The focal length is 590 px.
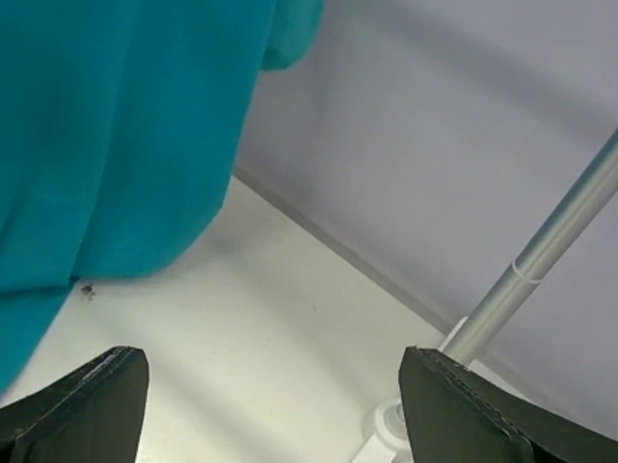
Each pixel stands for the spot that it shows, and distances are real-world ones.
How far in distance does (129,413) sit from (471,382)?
76 mm

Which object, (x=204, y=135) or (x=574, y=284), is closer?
(x=204, y=135)

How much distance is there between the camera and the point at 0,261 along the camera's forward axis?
52.8 centimetres

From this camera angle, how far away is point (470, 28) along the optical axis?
1.827 ft

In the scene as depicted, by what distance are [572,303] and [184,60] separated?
456 millimetres

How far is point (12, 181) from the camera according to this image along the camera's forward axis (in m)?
0.492

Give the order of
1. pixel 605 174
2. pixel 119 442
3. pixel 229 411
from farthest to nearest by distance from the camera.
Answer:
pixel 229 411, pixel 605 174, pixel 119 442

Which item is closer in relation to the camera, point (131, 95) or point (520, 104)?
point (131, 95)

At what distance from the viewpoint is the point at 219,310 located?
61.1 centimetres

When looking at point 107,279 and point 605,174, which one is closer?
point 605,174

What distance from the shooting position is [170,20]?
474mm

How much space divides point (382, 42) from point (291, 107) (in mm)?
144

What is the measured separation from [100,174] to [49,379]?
0.632 feet

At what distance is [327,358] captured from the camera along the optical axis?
61.4 cm

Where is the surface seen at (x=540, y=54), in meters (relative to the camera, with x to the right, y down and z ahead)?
(0.200, -0.153, 0.533)

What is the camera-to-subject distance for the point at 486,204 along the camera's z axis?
626mm

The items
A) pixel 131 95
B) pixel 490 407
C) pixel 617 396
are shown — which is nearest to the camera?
pixel 490 407

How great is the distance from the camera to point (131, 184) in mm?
565

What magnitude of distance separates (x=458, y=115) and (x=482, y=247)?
0.486 feet

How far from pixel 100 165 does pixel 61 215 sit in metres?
0.067

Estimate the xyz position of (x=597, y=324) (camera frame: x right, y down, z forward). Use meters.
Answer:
(0.298, 0.097, 0.616)

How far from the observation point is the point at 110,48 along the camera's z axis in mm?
464

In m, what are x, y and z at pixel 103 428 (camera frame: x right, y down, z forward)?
(-0.041, 0.039, 0.111)
